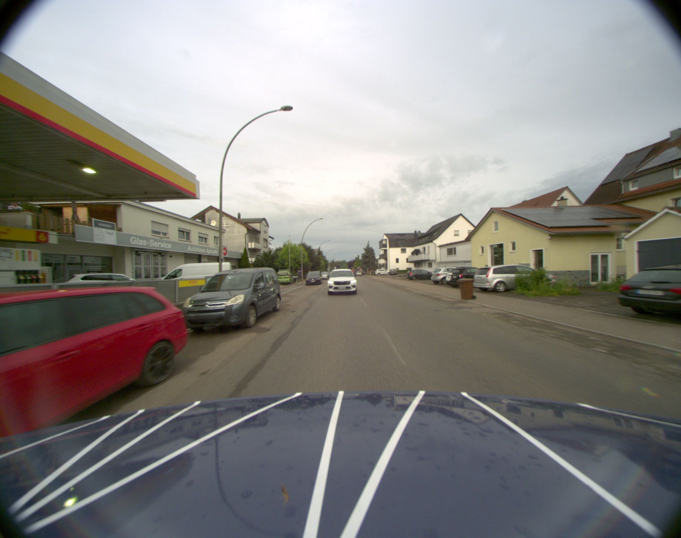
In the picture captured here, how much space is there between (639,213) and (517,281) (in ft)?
47.6

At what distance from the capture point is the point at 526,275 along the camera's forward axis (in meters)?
12.6

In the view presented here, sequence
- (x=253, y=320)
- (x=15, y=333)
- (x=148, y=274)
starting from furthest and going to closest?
1. (x=148, y=274)
2. (x=253, y=320)
3. (x=15, y=333)

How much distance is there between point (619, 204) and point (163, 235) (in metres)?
40.6

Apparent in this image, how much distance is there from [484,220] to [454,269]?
751 centimetres

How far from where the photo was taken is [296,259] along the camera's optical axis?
42731 millimetres

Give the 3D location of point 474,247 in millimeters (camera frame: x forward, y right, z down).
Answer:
(23998, 13345, -2427)

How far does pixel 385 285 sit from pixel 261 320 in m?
15.5

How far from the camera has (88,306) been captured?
9.15 feet

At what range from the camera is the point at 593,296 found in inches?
414

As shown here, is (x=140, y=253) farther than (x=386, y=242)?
No

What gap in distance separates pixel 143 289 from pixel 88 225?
12900 mm

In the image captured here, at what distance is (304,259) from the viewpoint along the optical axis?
42567 millimetres

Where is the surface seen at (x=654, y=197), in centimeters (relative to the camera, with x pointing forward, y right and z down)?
(1855, 2423, -577)

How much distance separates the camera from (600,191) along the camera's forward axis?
75.3ft

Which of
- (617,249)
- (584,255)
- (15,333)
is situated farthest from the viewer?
(617,249)

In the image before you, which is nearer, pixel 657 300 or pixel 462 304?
pixel 657 300

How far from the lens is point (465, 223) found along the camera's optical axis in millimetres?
48586

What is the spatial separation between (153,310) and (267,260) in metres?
40.7

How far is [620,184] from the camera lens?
21.6m

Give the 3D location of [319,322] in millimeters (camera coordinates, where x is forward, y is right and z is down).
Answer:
(7764, -723, 1645)

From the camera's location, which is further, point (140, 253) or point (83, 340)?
point (140, 253)

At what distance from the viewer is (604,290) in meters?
12.5
